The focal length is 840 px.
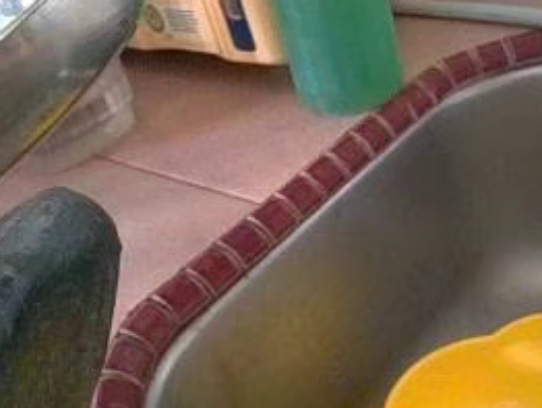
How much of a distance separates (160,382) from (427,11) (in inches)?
11.67

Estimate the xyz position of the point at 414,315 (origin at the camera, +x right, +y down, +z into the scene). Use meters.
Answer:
(0.080, 0.061, 0.457)

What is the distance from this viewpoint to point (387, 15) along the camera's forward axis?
1.373 ft

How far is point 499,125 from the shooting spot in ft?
1.487

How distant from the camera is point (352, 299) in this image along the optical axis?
417mm

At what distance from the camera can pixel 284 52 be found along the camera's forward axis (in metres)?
0.451

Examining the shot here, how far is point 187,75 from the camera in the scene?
53.0cm

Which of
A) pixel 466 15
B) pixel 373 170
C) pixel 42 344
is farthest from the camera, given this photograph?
pixel 466 15

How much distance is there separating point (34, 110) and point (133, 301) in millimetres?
141

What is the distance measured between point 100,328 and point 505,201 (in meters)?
0.408

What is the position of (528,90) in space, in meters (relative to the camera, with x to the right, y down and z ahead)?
(0.141, -0.062, 0.445)

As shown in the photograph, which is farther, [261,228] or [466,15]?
[466,15]

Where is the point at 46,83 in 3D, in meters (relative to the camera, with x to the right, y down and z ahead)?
(-0.060, -0.033, 0.227)

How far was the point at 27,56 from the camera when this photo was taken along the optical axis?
0.724 ft

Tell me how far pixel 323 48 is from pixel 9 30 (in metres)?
0.221

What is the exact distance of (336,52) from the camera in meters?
0.414

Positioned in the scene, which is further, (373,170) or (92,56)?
(373,170)

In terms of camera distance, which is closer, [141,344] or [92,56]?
[92,56]

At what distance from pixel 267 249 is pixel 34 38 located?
0.176 m

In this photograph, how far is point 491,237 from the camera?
0.478m

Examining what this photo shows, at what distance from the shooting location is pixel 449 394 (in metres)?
0.415

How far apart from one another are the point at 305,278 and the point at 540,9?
22.4 cm

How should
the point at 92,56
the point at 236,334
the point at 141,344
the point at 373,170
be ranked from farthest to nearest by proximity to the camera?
the point at 373,170 → the point at 236,334 → the point at 141,344 → the point at 92,56
